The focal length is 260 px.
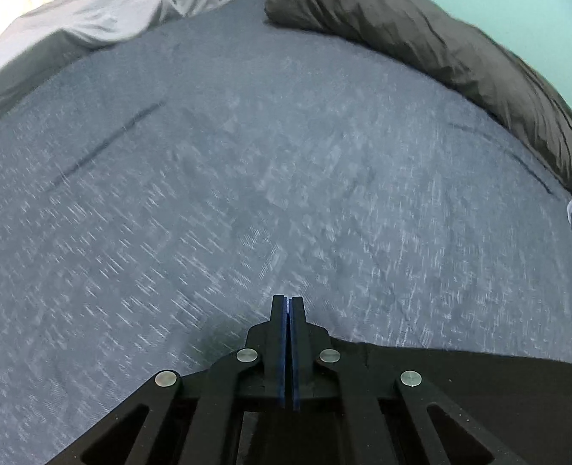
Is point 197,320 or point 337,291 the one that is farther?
point 337,291

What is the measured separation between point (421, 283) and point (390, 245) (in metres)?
0.043

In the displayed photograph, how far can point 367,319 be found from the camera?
17.5cm

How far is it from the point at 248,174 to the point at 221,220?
5.4 cm

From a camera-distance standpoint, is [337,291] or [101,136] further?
[101,136]

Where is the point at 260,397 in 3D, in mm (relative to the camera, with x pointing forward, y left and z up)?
(64, 7, -47)

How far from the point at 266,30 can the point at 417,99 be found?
0.364 m

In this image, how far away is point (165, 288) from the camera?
0.163 m

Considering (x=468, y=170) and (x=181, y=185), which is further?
(x=468, y=170)

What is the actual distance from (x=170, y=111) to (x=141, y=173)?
0.105 metres

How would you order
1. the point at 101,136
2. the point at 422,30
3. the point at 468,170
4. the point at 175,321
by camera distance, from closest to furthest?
the point at 175,321 → the point at 101,136 → the point at 468,170 → the point at 422,30

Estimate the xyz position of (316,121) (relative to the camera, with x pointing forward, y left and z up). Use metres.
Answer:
(0.293, -0.037, 0.133)

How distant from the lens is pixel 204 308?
0.162 m

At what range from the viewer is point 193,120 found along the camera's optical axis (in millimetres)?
261

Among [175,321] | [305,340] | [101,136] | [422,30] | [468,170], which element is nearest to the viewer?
[305,340]

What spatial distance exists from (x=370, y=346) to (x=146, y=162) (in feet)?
0.817

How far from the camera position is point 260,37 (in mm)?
435

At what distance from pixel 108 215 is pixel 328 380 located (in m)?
0.205

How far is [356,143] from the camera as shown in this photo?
282 millimetres

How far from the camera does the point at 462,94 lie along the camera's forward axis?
1.440 feet

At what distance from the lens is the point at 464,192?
0.894 ft

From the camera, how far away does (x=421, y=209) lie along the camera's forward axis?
24.3 centimetres

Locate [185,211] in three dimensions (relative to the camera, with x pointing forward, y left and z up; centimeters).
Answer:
(19.8, 8.0, 1.6)
